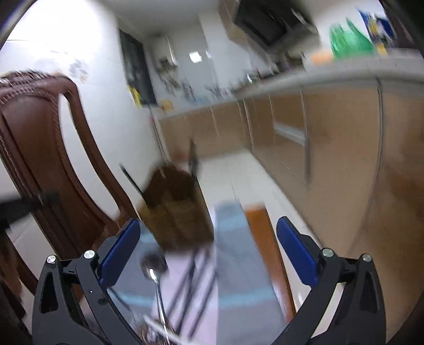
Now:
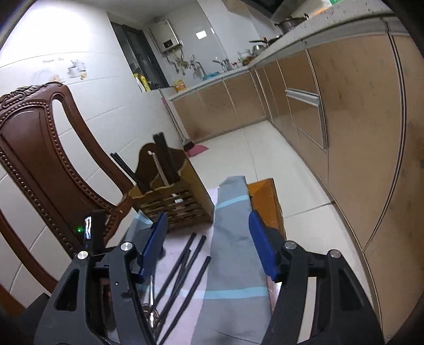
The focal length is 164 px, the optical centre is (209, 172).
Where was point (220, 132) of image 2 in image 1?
[201, 158]
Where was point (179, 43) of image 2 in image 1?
[174, 63]
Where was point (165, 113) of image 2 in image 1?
[151, 132]
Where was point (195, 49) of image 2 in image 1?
[188, 72]
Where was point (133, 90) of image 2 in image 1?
[126, 103]
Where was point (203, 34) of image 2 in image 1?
[197, 57]
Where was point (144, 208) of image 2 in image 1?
[151, 225]
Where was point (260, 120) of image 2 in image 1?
[241, 151]
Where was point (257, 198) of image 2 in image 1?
[253, 222]
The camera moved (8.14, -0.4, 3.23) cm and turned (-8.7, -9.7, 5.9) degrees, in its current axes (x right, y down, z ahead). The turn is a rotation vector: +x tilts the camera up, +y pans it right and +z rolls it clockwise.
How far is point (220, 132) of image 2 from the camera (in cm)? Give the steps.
In image 1: (201, 158)
Lens distortion: small
Corrected for the turn = (201, 158) rotated by (8.7, 9.7, -5.9) degrees = (226, 132)
Disparity in x = 226 - 220 = 6 px, too small to triangulate
Depth ≈ 226.8 cm
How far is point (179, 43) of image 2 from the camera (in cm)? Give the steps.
In image 1: (174, 63)
Lens distortion: too large to triangulate
Depth ≈ 193.5 cm
